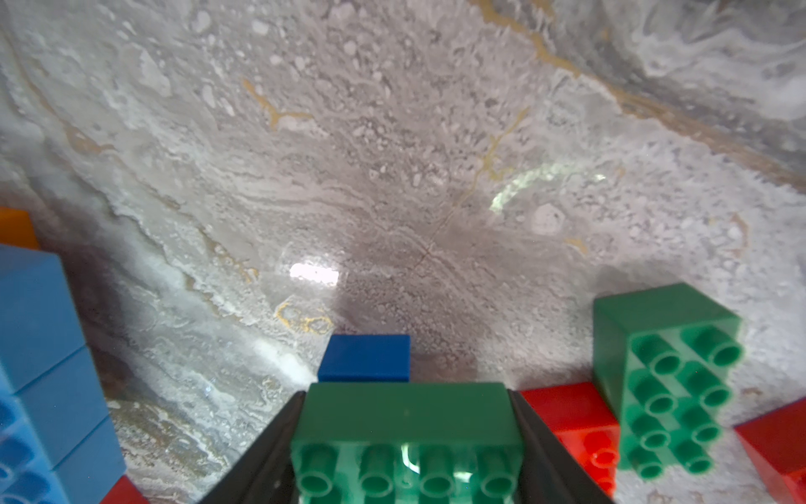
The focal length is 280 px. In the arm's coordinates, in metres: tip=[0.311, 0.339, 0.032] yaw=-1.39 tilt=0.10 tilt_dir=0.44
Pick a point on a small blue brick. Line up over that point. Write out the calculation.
Small blue brick: pixel (363, 358)
Where the gripper would land: (405, 408)
Offset right in the image ≈ -0.015 m
Offset up in the image ≈ 0.010 m
Image right, in the arm's axes = (cos(yaw), sin(yaw)) = (cos(-1.39), sin(-1.39)) = (0.180, -0.984)
Image up, in the arm's axes = (-sin(yaw), cos(yaw)) = (0.984, 0.180)
Move = offset right * image right + offset up * image up = -0.015 * (0.180, -0.984) + 0.010 * (0.984, 0.180) = (0.007, 0.017) m
New position = tip + move = (0.311, 0.339) + (0.007, 0.017) = (0.318, 0.356) m
Length of the move = sqrt(0.007^2 + 0.017^2) = 0.018 m
Already lined up (within 0.02 m)? 0.018 < 0.02, so yes
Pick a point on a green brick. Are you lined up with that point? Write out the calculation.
Green brick: pixel (404, 430)
Where the gripper would land: (405, 408)
Offset right in the image ≈ 0.000 m
Offset up in the image ≈ 0.009 m (measured in the arm's xy plane; from this camera angle, the point appears below the landing spot)
Image right, in the arm's axes = (cos(yaw), sin(yaw)) = (cos(-1.39), sin(-1.39)) = (0.180, -0.984)
Image up, in the arm's axes = (-sin(yaw), cos(yaw)) = (0.984, 0.180)
Move = offset right * image right + offset up * image up = 0.000 * (0.180, -0.984) + 0.009 * (0.984, 0.180) = (0.009, 0.002) m
New position = tip + move = (0.311, 0.339) + (0.009, 0.002) = (0.320, 0.341) m
Length of the move = sqrt(0.009^2 + 0.002^2) = 0.009 m
Lined up (within 0.02 m)? 0.009 < 0.02, so yes
